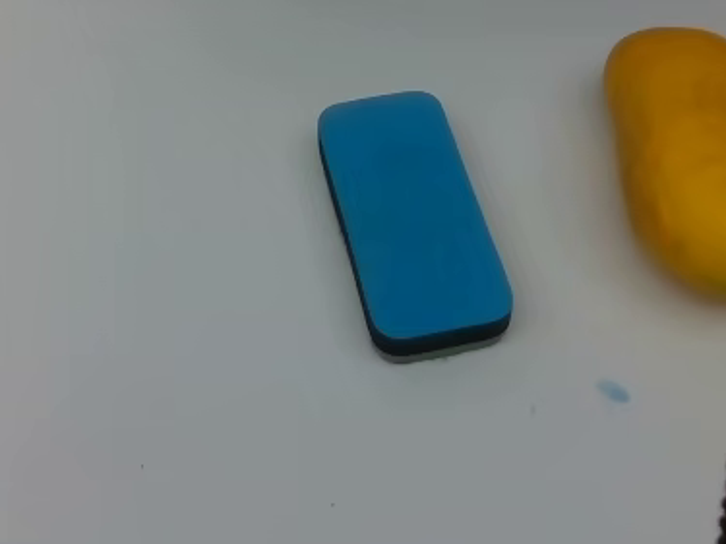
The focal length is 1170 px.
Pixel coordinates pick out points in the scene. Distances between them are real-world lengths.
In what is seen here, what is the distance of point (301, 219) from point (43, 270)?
9.6 centimetres

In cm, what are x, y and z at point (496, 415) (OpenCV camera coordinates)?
(4.4, 4.7, 39.6)

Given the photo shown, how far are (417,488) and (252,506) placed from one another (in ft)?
0.172

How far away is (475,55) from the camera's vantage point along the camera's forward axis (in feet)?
1.583

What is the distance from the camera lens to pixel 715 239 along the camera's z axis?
0.387 meters

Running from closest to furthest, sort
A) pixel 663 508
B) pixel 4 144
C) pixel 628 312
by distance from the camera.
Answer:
pixel 663 508 → pixel 628 312 → pixel 4 144

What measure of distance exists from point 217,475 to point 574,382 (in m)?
0.122

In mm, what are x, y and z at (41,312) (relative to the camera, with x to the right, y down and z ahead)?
(-114, 15, 416)

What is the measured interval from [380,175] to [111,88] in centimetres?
12.4

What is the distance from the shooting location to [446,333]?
39.5 cm

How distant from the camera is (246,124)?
1.517 feet

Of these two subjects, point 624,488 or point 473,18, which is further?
point 473,18

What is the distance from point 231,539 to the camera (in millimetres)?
372

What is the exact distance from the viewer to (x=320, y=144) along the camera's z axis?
439 millimetres

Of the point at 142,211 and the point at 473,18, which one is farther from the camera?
the point at 473,18

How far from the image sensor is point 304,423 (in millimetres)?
393

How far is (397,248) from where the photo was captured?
0.412 meters

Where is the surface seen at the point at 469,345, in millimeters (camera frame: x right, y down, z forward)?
(36, 25, 409)

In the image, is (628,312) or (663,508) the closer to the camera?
(663,508)

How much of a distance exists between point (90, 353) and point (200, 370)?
4.0 cm

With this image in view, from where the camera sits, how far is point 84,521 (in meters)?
0.375

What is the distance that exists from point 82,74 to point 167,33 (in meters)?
0.040

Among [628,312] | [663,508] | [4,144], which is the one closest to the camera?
[663,508]
